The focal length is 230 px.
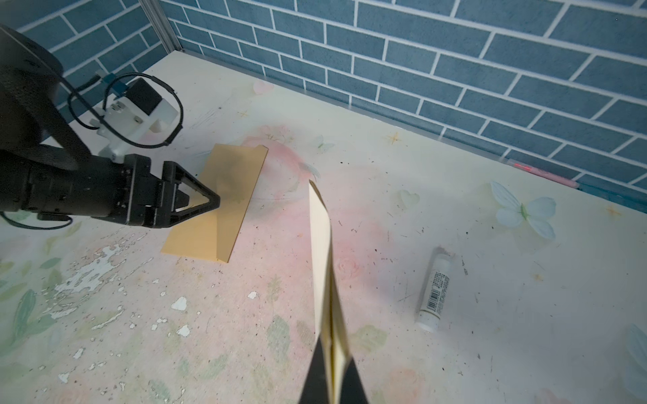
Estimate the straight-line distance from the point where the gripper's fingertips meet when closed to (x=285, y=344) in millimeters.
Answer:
235

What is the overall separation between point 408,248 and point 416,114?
0.286 m

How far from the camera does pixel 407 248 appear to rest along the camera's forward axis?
0.354m

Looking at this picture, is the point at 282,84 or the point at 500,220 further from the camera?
the point at 282,84

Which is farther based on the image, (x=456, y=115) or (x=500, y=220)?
(x=456, y=115)

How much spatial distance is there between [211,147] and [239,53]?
296 millimetres

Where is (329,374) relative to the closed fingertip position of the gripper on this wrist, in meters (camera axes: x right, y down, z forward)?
(0.001, -0.003, -0.024)

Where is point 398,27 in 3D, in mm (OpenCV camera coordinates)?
(116, -291, 382)

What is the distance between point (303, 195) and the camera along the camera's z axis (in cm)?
40.3

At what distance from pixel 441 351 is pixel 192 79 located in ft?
2.395

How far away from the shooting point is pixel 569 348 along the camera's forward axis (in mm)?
290

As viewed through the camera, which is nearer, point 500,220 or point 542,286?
point 542,286

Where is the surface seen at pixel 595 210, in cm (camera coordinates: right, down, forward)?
(45.0, -0.4, 38.4)

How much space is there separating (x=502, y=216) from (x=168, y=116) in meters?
0.506

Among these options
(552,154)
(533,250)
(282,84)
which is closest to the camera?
(533,250)

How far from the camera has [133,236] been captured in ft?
1.210

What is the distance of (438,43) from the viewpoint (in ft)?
1.224

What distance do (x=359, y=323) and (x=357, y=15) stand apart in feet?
1.550

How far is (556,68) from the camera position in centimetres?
32.7

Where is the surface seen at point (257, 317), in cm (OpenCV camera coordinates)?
(-9.7, 13.6, 31.0)

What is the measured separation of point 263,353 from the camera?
29.0cm

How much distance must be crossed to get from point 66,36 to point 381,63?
67.3 cm

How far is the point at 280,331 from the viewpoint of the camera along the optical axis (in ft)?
0.991

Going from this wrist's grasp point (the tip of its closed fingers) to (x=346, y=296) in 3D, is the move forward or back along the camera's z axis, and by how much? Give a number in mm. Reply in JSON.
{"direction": "forward", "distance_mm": 227}

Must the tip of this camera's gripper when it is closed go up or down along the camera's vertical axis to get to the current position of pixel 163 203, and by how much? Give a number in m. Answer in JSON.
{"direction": "up", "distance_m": 0.059}

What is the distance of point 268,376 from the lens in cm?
27.9

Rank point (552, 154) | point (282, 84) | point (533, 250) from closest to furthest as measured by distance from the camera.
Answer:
point (533, 250), point (552, 154), point (282, 84)
